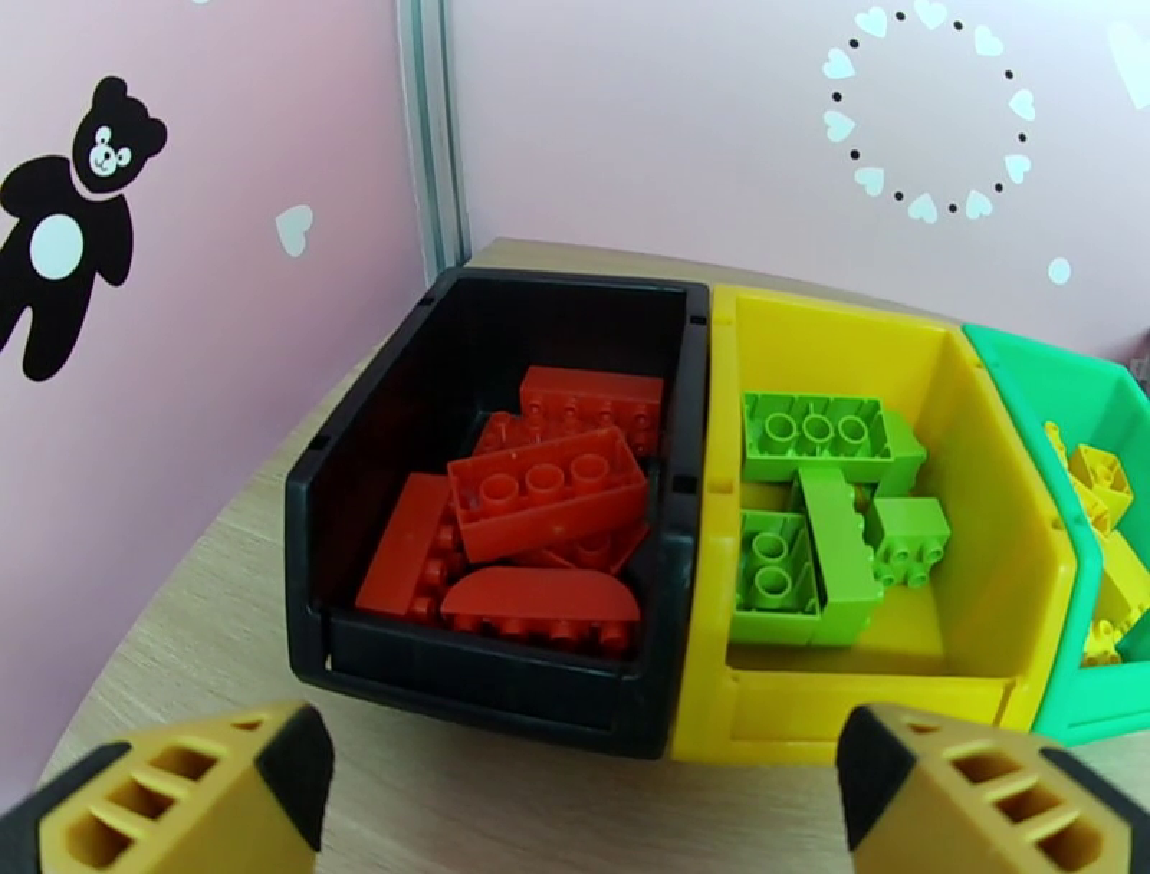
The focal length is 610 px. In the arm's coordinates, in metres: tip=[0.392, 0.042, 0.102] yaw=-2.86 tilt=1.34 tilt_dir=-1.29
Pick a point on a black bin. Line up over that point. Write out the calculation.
Black bin: pixel (453, 365)
Where the gripper would land: (592, 851)
Offset right in the picture ≈ -0.058 m
Offset up in the picture ≈ 0.193 m
Picture right, in the arm's axes = (cos(yaw), sin(yaw)) = (cos(-2.86), sin(-2.86)) = (-0.961, -0.278)
Picture up, in the arm's axes = (-sin(yaw), cos(yaw)) = (0.278, -0.961)
Move = offset right × picture right + offset up × picture up = -0.058 × (-0.961, -0.278) + 0.193 × (0.278, -0.961) = (0.109, -0.169) m
New position = tip + move = (0.392, 0.042) + (0.109, -0.169) = (0.501, -0.127) m
Length of the move = √(0.109² + (-0.169)²) = 0.201 m
Lined up before moving (within 0.02 m)? 0.201 ≥ 0.02, so no
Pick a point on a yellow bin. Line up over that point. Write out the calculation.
Yellow bin: pixel (963, 644)
Where the gripper would land: (592, 851)
Offset right in the picture ≈ 0.140 m
Offset up in the picture ≈ 0.051 m
Picture right, in the arm's axes = (cos(yaw), sin(yaw)) = (cos(-2.86), sin(-2.86)) = (-0.961, -0.278)
Picture up, in the arm's axes = (-sin(yaw), cos(yaw)) = (0.278, -0.961)
Move = offset right × picture right + offset up × picture up = 0.140 × (-0.961, -0.278) + 0.051 × (0.278, -0.961) = (-0.120, -0.088) m
New position = tip + move = (0.392, 0.042) + (-0.120, -0.088) = (0.272, -0.046) m
Length of the move = √((-0.120)² + (-0.088)²) = 0.149 m
Lined up before moving (within 0.02 m)? 0.149 ≥ 0.02, so no
